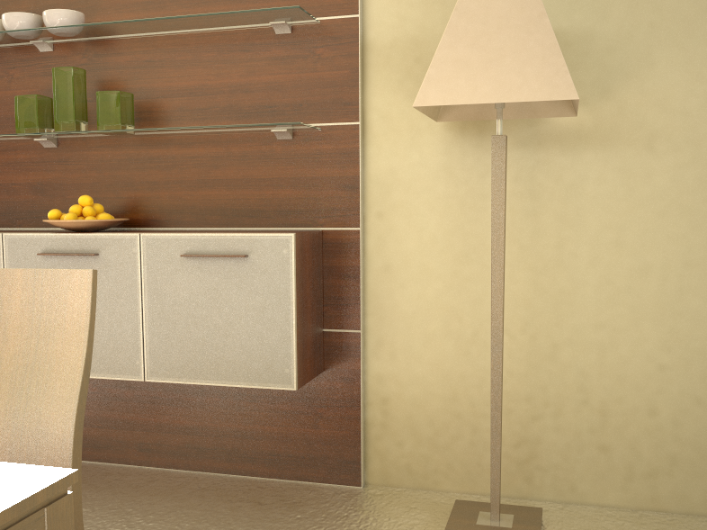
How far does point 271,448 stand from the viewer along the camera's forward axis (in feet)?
10.8

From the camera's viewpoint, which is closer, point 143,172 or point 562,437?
point 562,437

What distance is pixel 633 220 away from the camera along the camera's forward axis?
114 inches

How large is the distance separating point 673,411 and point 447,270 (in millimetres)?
959

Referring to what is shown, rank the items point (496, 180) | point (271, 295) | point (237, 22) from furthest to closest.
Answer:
point (237, 22) > point (271, 295) > point (496, 180)

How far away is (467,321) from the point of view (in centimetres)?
308

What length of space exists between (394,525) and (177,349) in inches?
40.3

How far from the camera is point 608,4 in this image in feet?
9.42

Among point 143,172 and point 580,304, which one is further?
point 143,172

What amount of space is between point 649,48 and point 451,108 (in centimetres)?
71

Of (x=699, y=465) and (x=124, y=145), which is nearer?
(x=699, y=465)

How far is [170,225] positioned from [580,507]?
1.97m

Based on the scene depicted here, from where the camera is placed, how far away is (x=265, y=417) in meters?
3.28

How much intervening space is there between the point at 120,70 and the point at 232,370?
137 centimetres

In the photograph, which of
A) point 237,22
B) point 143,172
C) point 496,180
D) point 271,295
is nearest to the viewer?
point 496,180

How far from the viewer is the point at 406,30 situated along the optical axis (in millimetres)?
3058

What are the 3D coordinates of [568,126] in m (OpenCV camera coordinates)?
(0.78, -0.50, 2.93)

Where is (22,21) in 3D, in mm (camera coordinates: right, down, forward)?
(-1332, -982, 3188)

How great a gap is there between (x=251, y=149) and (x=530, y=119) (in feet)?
3.57

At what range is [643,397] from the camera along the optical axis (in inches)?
116

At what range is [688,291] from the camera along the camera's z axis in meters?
2.87

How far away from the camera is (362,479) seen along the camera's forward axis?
320cm

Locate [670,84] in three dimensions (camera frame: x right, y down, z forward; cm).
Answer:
(111, -63, 284)
